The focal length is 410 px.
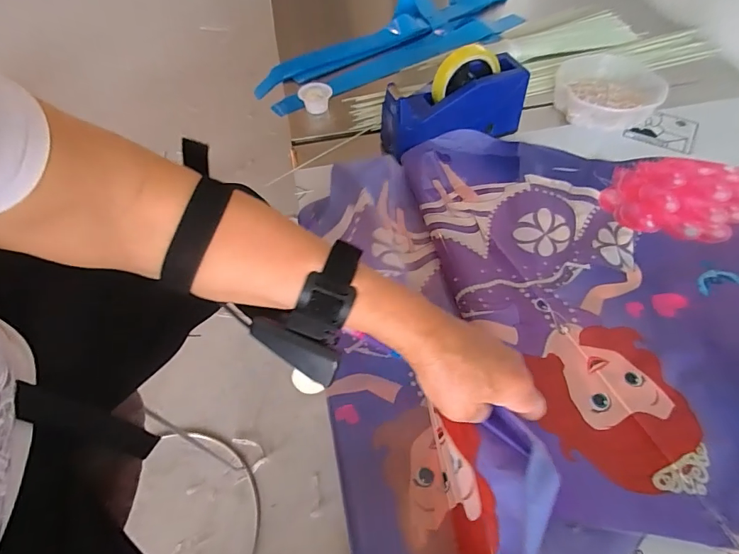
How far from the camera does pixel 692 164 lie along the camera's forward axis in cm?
58.7

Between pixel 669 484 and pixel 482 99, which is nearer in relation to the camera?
pixel 669 484

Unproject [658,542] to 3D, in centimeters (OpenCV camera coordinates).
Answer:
(23.5, 21.5, 33.2)

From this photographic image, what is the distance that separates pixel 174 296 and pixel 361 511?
1.044 feet

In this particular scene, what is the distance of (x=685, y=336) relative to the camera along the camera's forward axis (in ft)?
1.372

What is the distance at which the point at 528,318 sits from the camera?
17.19 inches

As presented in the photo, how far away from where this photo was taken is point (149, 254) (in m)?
0.257

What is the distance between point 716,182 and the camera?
564 millimetres

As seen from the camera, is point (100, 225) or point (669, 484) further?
point (669, 484)

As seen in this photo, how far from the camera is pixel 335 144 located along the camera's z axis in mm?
638

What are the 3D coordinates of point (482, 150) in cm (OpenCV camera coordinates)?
(16.6, -18.6, 60.8)

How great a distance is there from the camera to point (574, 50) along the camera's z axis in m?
0.738

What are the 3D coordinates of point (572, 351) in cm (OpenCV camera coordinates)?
(20.3, 7.5, 41.2)

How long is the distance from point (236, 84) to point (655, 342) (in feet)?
5.042

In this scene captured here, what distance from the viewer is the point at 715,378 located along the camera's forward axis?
0.385 meters

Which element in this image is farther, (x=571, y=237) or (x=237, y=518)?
(x=237, y=518)

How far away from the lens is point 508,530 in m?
0.285

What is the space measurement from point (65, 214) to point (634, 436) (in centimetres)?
45.6

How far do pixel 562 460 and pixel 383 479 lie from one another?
0.515ft

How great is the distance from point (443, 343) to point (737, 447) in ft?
0.947

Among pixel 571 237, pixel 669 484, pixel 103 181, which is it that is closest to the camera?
pixel 103 181

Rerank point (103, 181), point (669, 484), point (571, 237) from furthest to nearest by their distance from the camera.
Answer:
point (571, 237)
point (669, 484)
point (103, 181)

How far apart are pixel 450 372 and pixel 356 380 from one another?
0.161m
